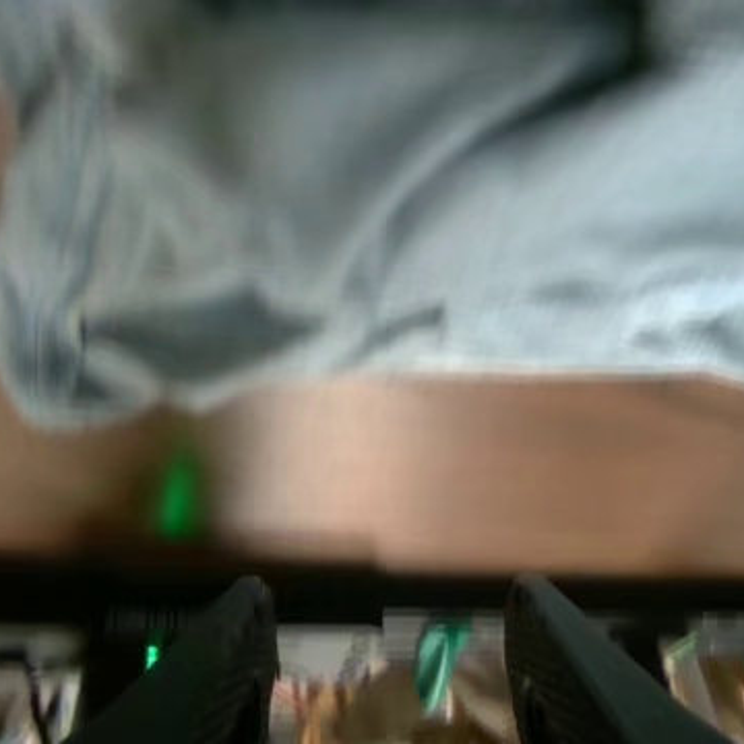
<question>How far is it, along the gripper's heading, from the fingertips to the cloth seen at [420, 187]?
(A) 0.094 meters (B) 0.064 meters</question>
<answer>A</answer>
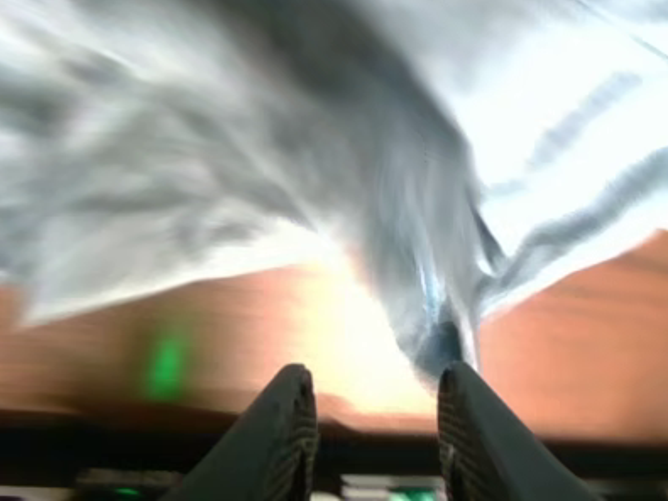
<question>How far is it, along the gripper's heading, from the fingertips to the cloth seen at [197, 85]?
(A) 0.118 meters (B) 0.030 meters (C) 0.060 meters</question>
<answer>C</answer>
